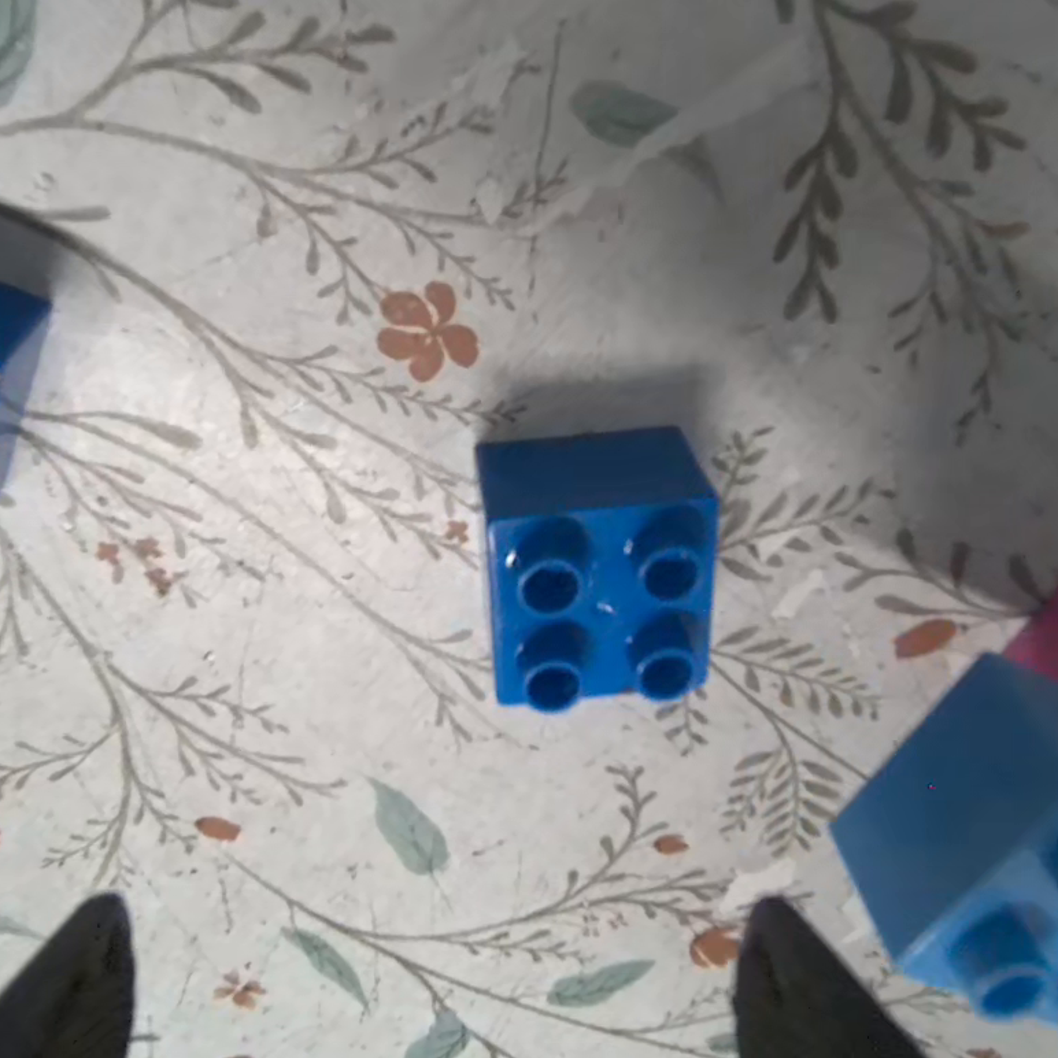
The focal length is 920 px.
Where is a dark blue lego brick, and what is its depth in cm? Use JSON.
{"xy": [600, 503], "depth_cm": 12.4}
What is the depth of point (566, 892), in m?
0.185
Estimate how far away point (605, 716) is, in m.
0.165
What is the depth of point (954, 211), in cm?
12.7
